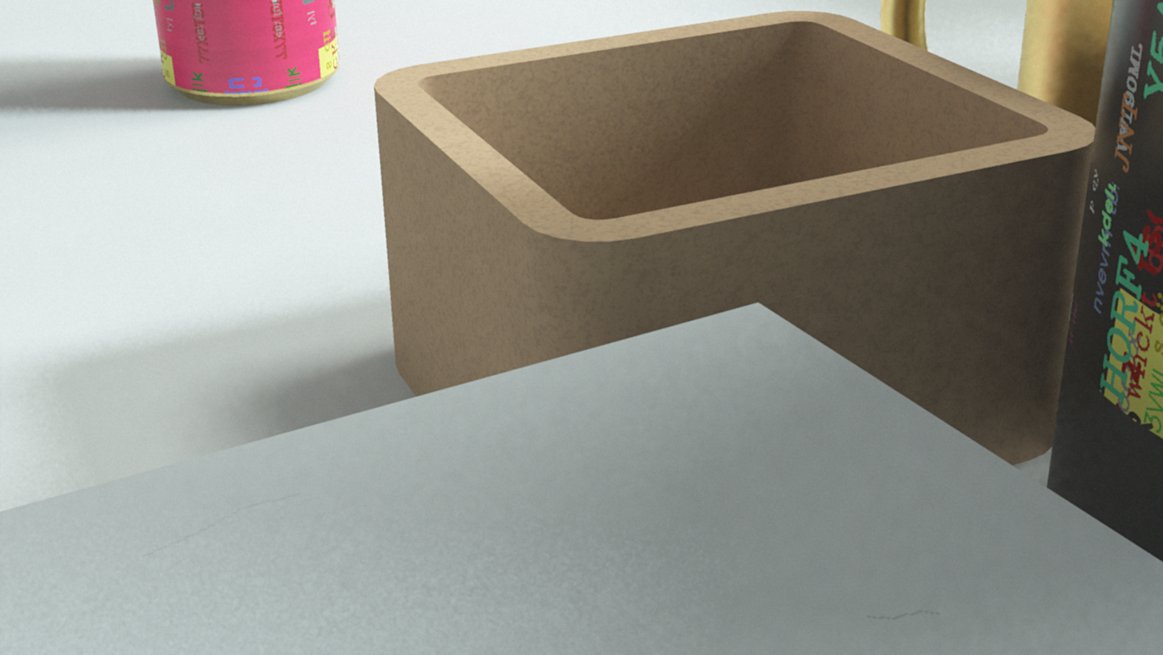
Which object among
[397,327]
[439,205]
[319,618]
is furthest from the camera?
[397,327]

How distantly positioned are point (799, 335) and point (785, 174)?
13.5 centimetres

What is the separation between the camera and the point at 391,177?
0.286m

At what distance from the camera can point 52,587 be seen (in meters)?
0.159

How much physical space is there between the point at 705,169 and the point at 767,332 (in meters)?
0.124

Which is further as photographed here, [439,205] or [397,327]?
[397,327]

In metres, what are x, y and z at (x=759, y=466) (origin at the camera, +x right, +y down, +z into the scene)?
(0.020, 0.016, 0.177)

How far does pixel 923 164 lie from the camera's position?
0.247 m

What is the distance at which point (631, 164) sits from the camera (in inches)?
12.53

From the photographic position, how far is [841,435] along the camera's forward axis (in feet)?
0.600

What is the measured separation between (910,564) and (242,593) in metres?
0.068

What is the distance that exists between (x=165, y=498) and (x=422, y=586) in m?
0.034

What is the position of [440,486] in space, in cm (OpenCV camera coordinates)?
(-1.6, 1.8, 17.4)

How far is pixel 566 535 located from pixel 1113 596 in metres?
0.055

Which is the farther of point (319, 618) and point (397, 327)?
point (397, 327)

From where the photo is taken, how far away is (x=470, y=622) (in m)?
0.152

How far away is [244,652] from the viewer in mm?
149

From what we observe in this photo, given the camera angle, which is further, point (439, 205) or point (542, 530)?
point (439, 205)

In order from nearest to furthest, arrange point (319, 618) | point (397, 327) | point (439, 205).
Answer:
1. point (319, 618)
2. point (439, 205)
3. point (397, 327)

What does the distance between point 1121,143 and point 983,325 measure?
0.191ft

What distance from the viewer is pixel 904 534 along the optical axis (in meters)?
0.164

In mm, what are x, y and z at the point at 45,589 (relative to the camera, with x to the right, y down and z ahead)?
(-54, 26, 158)

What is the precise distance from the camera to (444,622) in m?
0.152
